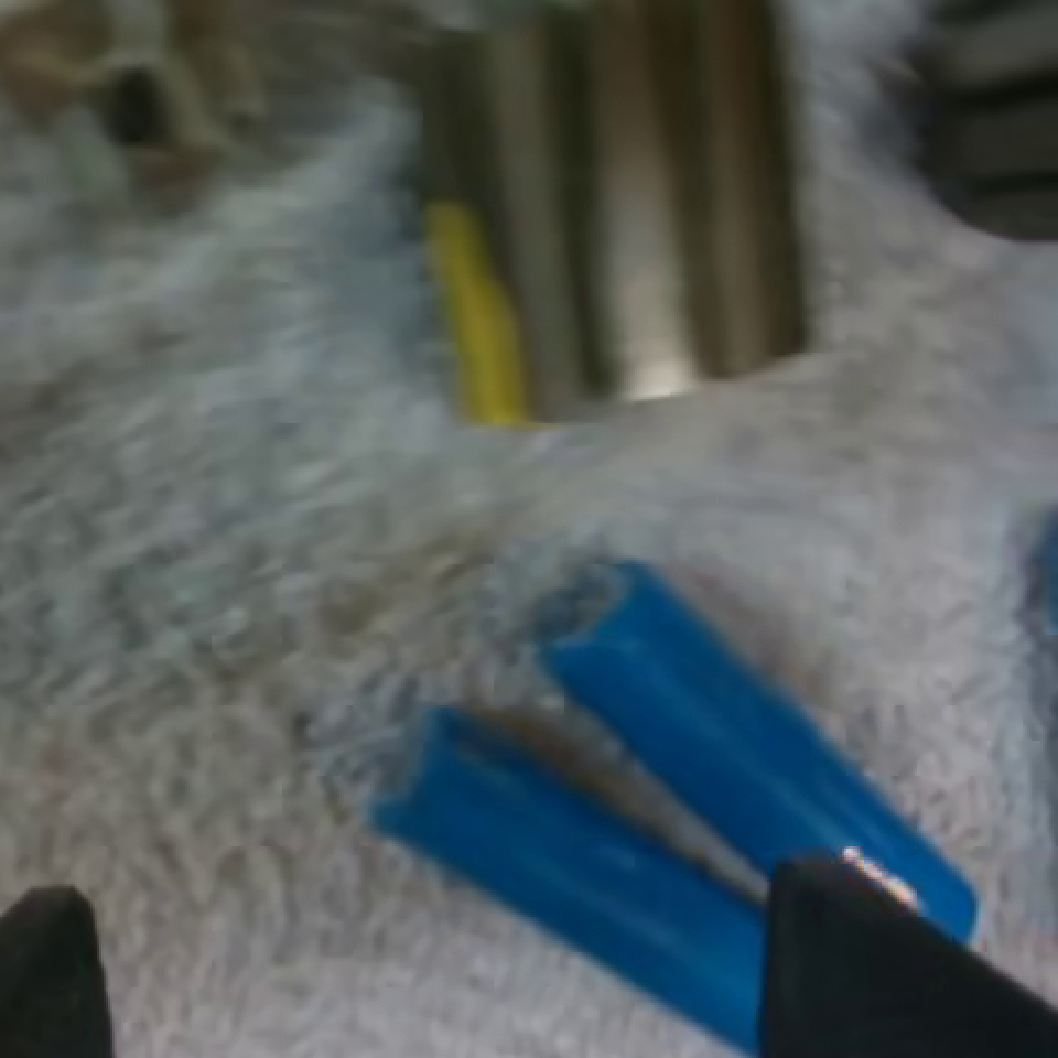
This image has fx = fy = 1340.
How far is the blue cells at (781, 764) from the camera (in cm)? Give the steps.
True size ≈ 1.9 cm
Edges: (718, 832), (816, 727)
Apparent size = sqrt((816 - 718)^2 + (832 - 727)^2) = 144 px
Distance from the camera = focal length * true size / apparent size = 1340 * 1.9 / 144 = 17.7 cm
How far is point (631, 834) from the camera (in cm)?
18.1
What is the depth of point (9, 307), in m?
0.165
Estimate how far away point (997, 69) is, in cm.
14.1
